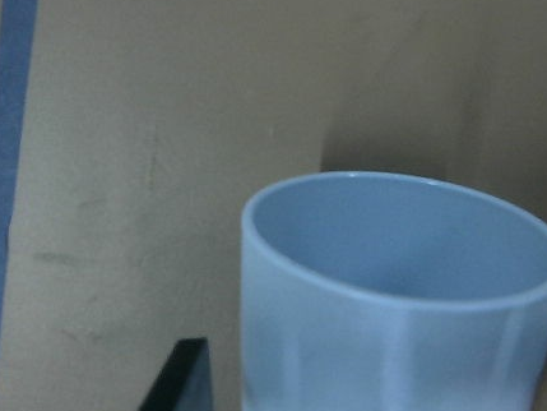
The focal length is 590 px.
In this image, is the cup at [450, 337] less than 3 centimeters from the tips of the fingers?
No.
